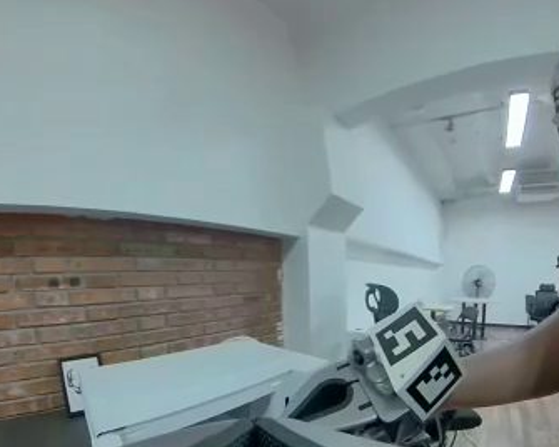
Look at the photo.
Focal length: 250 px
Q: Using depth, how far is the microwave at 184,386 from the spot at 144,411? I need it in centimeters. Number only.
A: 10.0
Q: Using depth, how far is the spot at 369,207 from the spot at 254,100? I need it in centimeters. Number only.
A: 156.1
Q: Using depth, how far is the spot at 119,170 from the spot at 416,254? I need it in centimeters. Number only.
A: 382.7
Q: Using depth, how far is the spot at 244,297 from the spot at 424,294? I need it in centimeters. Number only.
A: 406.1
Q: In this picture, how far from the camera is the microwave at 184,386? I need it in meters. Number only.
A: 0.348
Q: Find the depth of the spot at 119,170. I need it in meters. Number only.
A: 0.765
